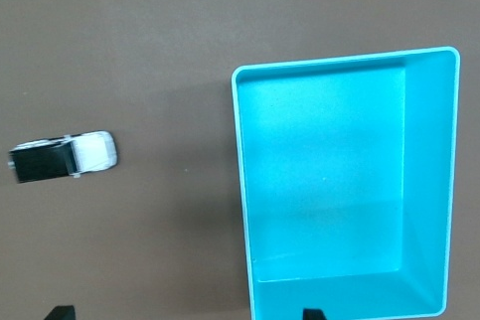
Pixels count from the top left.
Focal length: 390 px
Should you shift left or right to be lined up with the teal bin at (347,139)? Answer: right
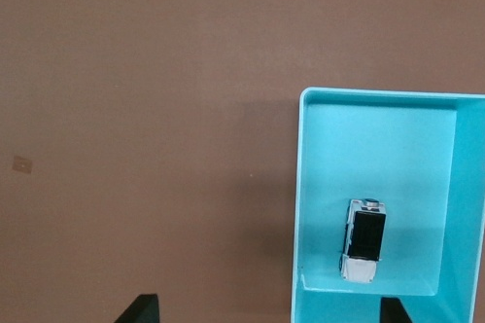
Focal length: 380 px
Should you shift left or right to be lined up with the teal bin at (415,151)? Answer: right
